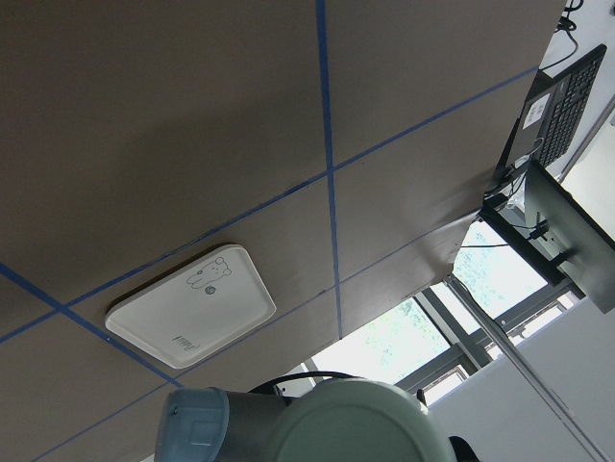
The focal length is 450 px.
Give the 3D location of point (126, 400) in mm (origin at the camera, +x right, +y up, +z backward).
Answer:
(-352, -326, -866)

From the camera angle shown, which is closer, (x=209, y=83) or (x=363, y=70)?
(x=209, y=83)

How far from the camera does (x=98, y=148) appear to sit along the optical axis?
0.420 m

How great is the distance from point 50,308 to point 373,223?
54.1 centimetres

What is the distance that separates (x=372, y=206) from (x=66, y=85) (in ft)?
1.755

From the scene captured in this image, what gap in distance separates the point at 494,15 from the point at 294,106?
0.294 metres

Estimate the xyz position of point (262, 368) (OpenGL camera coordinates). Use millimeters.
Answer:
(-114, -346, -1141)

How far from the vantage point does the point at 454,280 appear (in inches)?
53.71

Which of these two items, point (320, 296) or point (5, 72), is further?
point (320, 296)

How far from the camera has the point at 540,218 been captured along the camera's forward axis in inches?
43.40

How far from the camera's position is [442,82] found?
2.038 feet

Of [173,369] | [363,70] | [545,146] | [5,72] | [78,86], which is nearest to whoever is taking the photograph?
[5,72]

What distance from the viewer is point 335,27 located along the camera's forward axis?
0.456 metres

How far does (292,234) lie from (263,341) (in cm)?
38.2

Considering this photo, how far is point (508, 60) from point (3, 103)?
64.3 cm

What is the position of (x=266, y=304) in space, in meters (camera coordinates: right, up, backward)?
(-0.079, -0.138, -0.861)

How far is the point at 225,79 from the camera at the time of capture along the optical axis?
435mm

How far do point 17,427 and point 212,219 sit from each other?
50.9 cm

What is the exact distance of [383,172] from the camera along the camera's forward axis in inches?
28.49

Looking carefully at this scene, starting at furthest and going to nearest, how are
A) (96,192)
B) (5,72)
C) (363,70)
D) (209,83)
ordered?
(363,70)
(96,192)
(209,83)
(5,72)

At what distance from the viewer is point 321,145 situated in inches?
23.13

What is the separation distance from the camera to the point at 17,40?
1.049 ft

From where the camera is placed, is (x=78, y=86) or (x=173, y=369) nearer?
(x=78, y=86)
